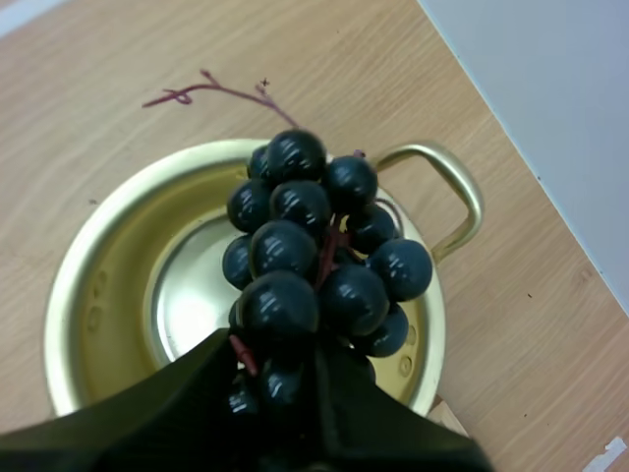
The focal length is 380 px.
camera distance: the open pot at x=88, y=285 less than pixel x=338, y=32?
yep
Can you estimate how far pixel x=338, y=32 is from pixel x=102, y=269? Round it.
0.20 m
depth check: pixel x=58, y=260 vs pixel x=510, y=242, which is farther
pixel x=510, y=242
